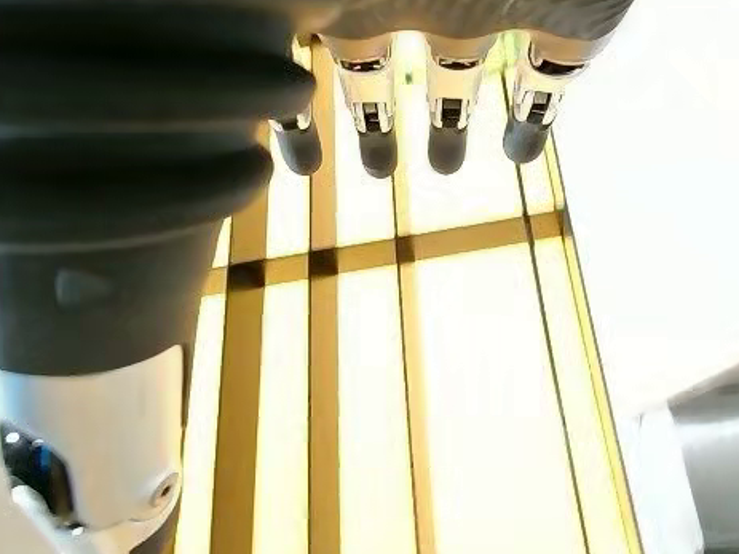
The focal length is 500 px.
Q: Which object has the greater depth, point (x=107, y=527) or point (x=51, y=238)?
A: point (x=107, y=527)
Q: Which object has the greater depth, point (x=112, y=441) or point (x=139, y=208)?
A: point (x=112, y=441)
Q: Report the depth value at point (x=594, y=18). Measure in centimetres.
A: about 9.6 centimetres
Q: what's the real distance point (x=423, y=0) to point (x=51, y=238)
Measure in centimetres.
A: about 6.9 centimetres
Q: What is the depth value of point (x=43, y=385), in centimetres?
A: about 8.5 centimetres
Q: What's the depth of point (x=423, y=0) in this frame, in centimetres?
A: about 9.0 centimetres
